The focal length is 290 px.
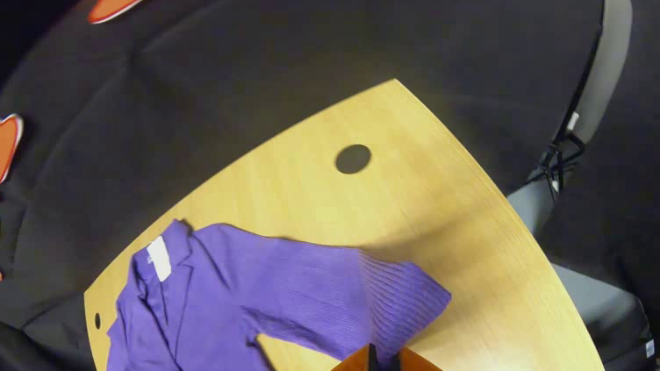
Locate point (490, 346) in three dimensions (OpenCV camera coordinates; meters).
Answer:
(0.154, 0.174, 0.199)

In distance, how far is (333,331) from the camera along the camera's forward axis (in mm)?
271

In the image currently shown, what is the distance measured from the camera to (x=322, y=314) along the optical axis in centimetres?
28.7

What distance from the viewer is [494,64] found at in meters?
0.374

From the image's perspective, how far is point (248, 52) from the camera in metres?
0.306

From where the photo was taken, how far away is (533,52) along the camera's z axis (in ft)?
1.075

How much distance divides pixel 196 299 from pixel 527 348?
0.451 m

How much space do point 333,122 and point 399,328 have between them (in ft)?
1.270

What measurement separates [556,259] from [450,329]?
3.340ft

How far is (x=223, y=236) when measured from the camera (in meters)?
0.407

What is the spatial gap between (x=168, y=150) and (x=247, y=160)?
14.9cm

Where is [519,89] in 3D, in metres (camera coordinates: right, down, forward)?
(0.336, -0.226, 0.419)

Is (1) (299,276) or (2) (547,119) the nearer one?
(1) (299,276)

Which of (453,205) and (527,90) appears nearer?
(453,205)

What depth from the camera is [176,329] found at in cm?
36.1

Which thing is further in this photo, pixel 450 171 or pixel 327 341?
pixel 450 171

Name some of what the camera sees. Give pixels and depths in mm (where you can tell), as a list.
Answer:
- light wooden table (477, 263): 256 mm
- purple garment (197, 324): 345 mm
- sleeve (390, 298)
- grey post (611, 44)

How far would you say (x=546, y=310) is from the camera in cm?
19.6
